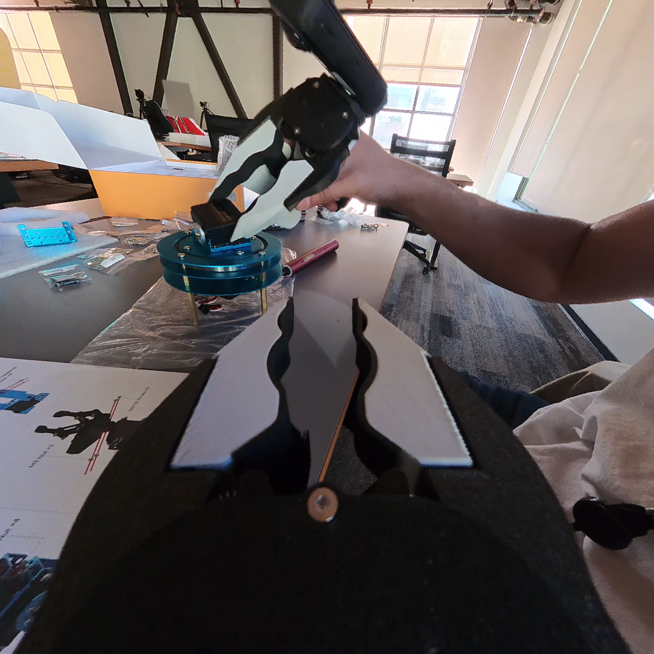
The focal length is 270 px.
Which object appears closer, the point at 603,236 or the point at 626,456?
the point at 626,456

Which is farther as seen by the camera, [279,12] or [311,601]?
[279,12]

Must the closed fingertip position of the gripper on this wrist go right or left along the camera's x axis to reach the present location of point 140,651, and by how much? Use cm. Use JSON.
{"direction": "left", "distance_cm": 2.5}

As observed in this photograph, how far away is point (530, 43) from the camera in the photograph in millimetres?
4010

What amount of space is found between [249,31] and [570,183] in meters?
5.977

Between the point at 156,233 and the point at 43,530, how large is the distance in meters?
0.486

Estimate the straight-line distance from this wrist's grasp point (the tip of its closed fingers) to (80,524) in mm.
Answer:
122

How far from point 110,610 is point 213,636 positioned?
0.016m

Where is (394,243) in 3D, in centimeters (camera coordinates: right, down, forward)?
(14.5, -18.1, 59.2)

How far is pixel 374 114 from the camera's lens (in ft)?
0.820

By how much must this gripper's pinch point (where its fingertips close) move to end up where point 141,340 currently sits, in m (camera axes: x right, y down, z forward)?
(-0.175, 0.027, 0.106)

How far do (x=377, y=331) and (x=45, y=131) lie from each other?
73.0 cm

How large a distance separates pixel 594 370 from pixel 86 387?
64.5 cm

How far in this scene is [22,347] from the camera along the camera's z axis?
23.9 centimetres

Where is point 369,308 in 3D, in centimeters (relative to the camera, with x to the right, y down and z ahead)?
(1.9, -0.8, 12.2)

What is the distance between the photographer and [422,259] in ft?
8.379

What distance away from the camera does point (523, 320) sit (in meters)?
1.927

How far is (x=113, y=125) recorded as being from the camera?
2.428ft

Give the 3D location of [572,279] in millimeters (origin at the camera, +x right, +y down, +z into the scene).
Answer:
(280, -54, 313)

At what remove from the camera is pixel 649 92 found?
6.177ft

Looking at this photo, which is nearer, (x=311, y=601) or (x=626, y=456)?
(x=311, y=601)

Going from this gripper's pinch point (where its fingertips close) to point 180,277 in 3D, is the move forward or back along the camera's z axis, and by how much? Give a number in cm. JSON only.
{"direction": "forward", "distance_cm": 9.6}

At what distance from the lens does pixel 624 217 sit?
0.914 ft

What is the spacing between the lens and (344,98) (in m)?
0.233

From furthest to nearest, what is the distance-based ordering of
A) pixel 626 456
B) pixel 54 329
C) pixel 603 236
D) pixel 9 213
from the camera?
pixel 9 213, pixel 603 236, pixel 54 329, pixel 626 456

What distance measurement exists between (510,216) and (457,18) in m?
6.362

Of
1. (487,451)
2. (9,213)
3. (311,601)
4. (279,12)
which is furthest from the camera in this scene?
(9,213)
